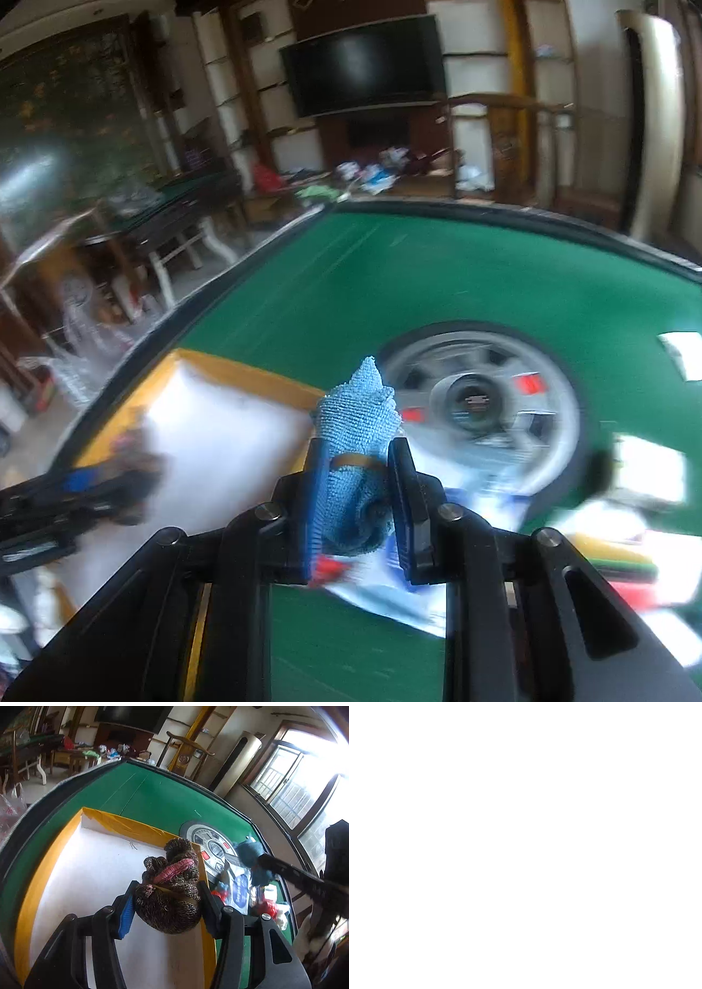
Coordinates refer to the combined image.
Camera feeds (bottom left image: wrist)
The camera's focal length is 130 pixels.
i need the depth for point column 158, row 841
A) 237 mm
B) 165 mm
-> A)
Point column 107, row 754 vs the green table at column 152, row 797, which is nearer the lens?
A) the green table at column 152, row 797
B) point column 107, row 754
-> A)
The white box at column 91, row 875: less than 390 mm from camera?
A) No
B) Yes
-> B)
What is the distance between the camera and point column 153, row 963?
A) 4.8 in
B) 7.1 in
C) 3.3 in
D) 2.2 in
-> A)
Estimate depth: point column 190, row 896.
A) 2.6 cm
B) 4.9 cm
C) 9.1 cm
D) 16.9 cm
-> C)
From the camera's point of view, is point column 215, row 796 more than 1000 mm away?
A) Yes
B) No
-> B)
